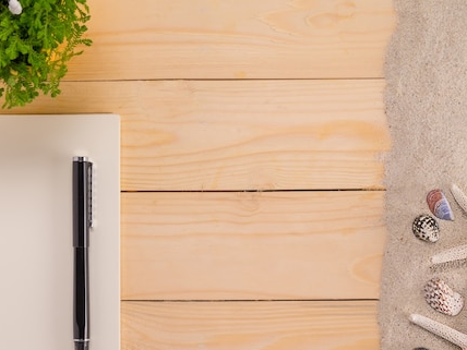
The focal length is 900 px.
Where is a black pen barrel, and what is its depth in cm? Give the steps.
Pixel: (81, 294)
Edges: (80, 248), (81, 339)
Span in pixels = √((81 − 80)² + (339 − 248)²) = 91 px
Actual span ≈ 6.0 cm
Distance = focal length × actual span ÷ span in pixels = 900 × 6.0 ÷ 91 = 59.3 cm
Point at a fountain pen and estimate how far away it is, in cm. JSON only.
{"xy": [82, 269], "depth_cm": 58.6}
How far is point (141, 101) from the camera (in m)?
0.599
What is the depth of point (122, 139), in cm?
59.9
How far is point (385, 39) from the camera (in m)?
0.599
